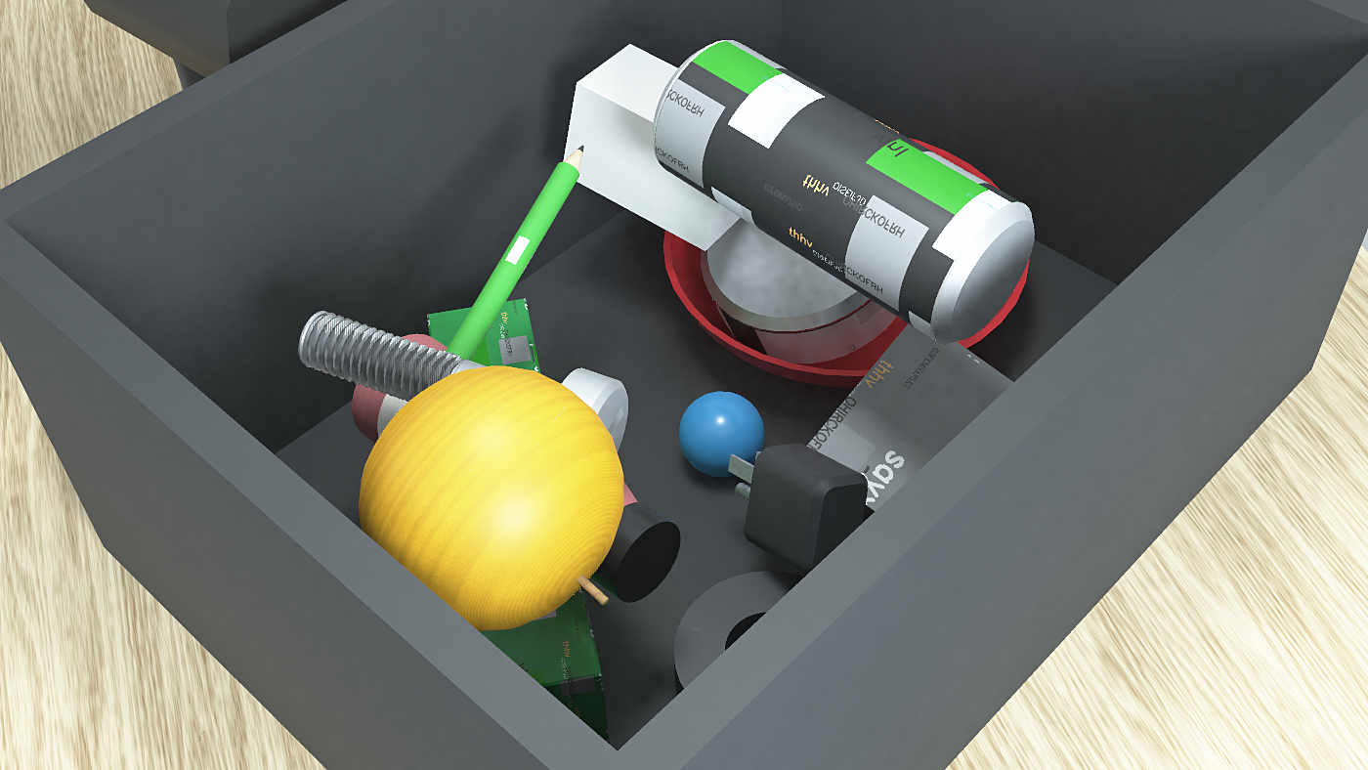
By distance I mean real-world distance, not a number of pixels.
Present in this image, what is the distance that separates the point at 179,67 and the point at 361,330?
6.97 inches

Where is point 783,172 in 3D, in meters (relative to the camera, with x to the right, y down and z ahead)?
(0.033, -0.071, 0.525)

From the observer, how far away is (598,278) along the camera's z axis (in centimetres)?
70.5

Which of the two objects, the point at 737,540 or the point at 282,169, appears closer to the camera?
the point at 282,169

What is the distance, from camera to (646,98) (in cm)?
61.0

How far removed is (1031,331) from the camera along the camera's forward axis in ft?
2.22

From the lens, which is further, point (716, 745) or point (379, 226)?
point (379, 226)

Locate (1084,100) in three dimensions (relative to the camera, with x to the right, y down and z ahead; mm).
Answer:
(166, -118, 647)

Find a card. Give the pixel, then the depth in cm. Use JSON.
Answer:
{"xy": [908, 410], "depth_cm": 59.5}

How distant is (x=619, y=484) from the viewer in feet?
1.44

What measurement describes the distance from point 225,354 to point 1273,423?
419mm

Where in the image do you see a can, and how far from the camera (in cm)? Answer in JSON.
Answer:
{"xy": [843, 191], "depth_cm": 51.3}

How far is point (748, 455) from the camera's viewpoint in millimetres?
608

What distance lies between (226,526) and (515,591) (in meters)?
0.09

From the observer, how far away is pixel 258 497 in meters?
0.41

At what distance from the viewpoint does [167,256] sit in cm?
54.5

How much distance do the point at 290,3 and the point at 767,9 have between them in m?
0.25

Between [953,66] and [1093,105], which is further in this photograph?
[953,66]

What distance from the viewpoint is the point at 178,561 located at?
524mm
